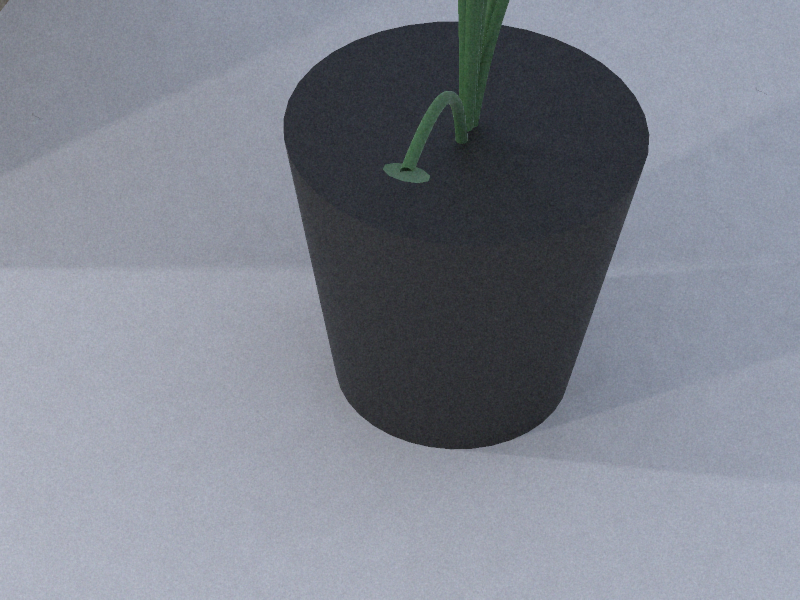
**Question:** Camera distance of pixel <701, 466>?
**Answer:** 80.6 cm

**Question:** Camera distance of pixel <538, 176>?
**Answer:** 74.8 cm

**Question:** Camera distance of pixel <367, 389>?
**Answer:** 80.1 cm

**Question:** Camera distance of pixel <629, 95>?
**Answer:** 78.2 cm

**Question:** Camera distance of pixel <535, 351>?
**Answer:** 77.5 cm

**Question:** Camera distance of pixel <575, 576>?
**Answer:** 76.6 cm

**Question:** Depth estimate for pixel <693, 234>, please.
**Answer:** 90.1 cm

